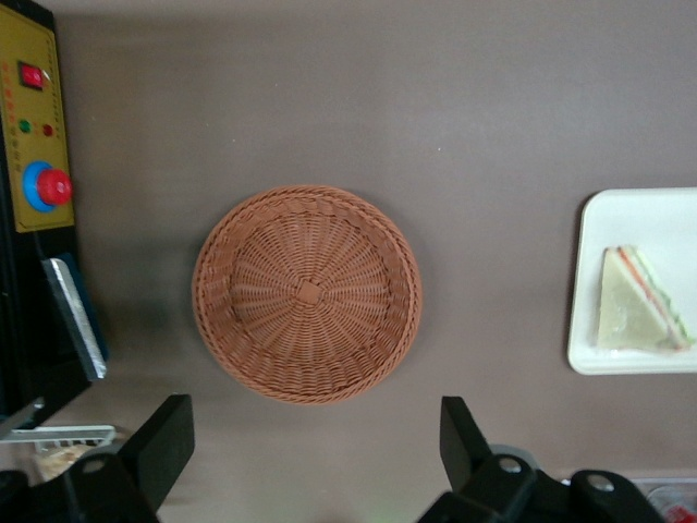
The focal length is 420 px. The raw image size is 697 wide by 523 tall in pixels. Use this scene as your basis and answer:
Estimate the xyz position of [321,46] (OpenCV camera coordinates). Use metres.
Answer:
(-0.037, -0.274, 0.521)

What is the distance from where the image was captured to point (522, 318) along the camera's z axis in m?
0.604

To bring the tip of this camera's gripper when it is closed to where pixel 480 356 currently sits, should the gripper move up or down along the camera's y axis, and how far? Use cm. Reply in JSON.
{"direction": "down", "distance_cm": 7.9}

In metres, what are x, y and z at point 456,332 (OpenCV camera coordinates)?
(0.152, 0.095, 0.609)

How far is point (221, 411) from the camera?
63.7 cm

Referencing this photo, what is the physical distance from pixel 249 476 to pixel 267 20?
0.654 m

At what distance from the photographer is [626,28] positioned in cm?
51.8

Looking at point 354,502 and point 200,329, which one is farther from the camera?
point 354,502

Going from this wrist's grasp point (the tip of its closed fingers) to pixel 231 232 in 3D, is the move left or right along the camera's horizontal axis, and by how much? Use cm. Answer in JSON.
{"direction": "left", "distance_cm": 13.8}

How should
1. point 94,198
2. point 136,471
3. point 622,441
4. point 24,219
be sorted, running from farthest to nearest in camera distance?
point 622,441 > point 94,198 > point 24,219 > point 136,471

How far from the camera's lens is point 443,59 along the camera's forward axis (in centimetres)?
52.5

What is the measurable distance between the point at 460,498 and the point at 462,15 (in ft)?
1.861

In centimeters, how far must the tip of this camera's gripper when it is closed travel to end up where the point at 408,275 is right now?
37.7

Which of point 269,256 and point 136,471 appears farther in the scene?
point 269,256

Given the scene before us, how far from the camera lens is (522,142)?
0.548m

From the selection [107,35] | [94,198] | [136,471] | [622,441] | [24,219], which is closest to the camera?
[136,471]

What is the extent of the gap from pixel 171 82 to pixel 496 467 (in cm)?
57.5

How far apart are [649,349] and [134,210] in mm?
754

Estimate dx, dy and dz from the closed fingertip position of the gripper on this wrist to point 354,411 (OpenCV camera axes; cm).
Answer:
(1.7, 16.6, 47.5)

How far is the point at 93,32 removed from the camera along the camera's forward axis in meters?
0.516

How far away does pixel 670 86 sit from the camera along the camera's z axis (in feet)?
1.749

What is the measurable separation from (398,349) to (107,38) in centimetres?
53.3

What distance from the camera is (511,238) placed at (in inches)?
22.71

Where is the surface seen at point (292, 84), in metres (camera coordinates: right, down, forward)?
(-0.074, -0.230, 0.531)

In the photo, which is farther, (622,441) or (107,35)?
(622,441)

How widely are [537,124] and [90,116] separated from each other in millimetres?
574

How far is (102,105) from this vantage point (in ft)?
1.755
